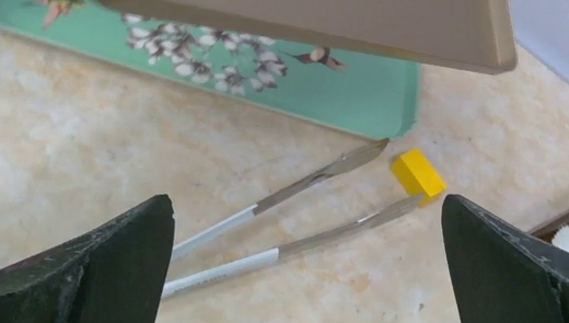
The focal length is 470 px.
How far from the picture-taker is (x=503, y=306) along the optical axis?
10.0cm

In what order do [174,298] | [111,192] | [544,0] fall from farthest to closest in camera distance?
[544,0] → [111,192] → [174,298]

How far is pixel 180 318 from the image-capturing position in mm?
366

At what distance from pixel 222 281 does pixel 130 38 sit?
26.1 centimetres

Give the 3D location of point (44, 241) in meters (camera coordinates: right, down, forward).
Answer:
(-0.181, 0.060, 0.374)

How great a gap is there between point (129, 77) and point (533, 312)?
440 mm

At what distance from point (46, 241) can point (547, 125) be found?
0.54m

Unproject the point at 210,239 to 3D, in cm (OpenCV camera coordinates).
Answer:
(-6.0, 6.4, 40.1)

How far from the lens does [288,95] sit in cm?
48.7

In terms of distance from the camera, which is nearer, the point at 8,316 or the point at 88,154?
the point at 8,316

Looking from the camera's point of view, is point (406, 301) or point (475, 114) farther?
point (475, 114)

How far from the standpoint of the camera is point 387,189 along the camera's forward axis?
0.46m

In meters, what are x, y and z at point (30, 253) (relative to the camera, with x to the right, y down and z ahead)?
(-0.188, 0.068, 0.368)

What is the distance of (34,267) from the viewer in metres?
0.09

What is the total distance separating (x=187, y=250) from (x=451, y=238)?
0.938 ft

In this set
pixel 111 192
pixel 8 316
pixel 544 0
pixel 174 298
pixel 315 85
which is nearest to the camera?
pixel 8 316

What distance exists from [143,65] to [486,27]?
1.036ft

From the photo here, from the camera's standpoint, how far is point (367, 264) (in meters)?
0.42

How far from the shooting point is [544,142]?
536 mm

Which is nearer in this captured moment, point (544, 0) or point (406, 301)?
point (406, 301)

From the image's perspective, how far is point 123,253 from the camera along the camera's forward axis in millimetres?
112

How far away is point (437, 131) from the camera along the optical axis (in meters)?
0.51

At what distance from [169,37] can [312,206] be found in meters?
0.23
